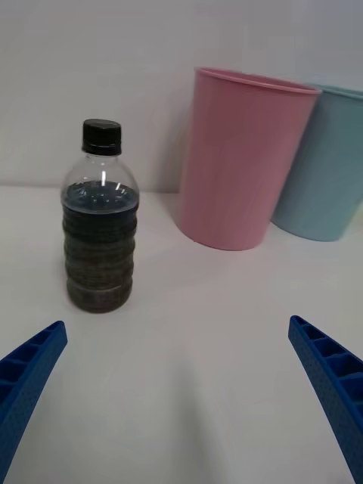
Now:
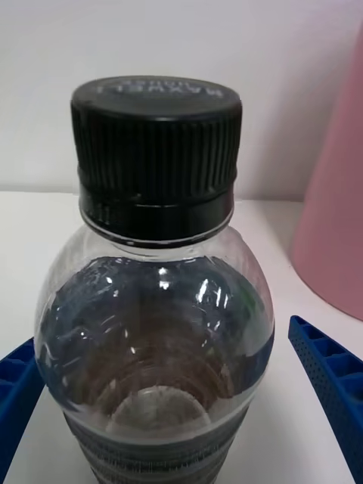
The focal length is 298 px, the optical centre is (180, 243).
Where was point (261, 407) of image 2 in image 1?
[153, 277]
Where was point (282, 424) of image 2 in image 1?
[163, 282]
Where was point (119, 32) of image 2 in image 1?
[67, 84]
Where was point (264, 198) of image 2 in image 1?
[163, 191]
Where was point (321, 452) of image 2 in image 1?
[179, 289]
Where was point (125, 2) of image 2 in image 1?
[71, 69]
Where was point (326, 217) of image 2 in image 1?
[187, 190]
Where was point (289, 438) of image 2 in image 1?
[165, 286]
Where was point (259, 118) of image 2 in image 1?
[155, 140]
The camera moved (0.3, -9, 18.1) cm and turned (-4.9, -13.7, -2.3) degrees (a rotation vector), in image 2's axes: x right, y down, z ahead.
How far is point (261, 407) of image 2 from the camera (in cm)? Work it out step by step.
In image 1: (153, 277)
Lens distortion: small
Without the rotation = (153, 277) rotated by (4.9, 13.7, 2.3) degrees = (224, 252)
Parallax in y = 252 - 407 = -155 px
Pixels from centre = 252 - 243 = 9 px
Depth = (focal length · move down - pixels from centre · move ahead) / parallax = (298 · (-9) - 9 · 18.1) / (-155) = (-2682 - 162.9) / (-155) = -2844.9 / (-155) = 18.4 cm
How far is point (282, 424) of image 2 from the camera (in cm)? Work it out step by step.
In image 1: (163, 282)
Lens distortion: small
Without the rotation = (163, 282) rotated by (4.9, 13.7, 2.3) degrees = (234, 257)
Parallax in y = 257 - 424 = -167 px
Pixels from centre = 257 - 243 = 14 px
Depth = (focal length · move down - pixels from centre · move ahead) / parallax = (298 · (-9) - 14 · 18.1) / (-167) = (-2682 - 253.4) / (-167) = -2935.4 / (-167) = 17.6 cm
